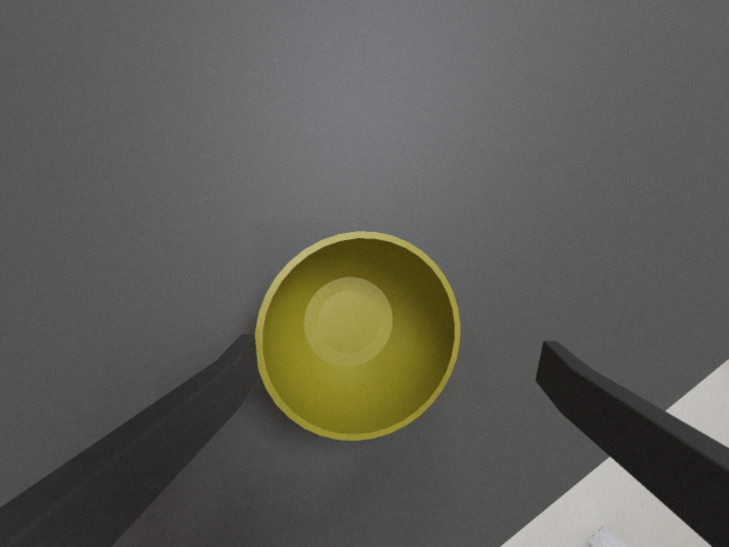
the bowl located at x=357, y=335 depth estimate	191 millimeters
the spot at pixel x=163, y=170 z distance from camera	167 millimeters
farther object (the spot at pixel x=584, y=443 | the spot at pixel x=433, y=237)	The spot at pixel x=584, y=443
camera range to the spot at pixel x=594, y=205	231 millimeters
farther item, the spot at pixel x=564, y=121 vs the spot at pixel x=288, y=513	The spot at pixel x=564, y=121
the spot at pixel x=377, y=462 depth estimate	201 millimeters
